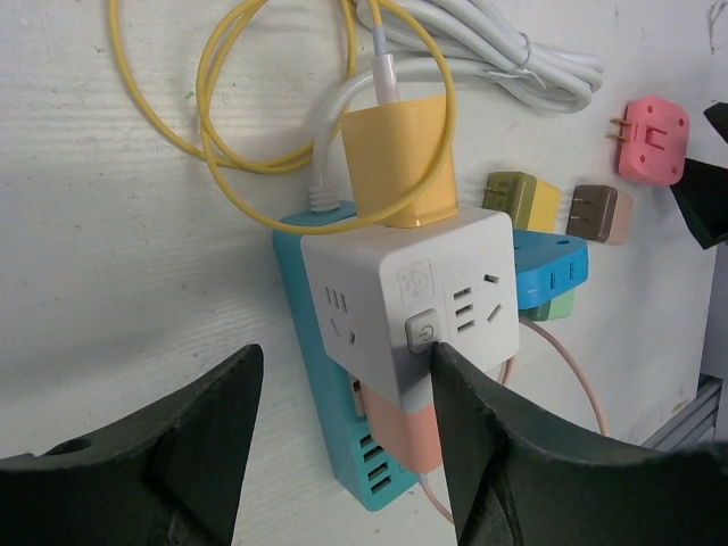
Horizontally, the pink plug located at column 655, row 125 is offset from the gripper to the right.
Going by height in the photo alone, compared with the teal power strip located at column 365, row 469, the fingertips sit higher.
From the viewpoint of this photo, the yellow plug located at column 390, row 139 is 140 millimetres away.
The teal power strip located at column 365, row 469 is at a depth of 220 millimetres.
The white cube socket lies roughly 29 millimetres from the fingertips.
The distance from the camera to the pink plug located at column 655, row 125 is 351 millimetres.
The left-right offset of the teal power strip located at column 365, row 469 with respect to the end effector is 5 millimetres right.
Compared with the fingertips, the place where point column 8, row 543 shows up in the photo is lower.
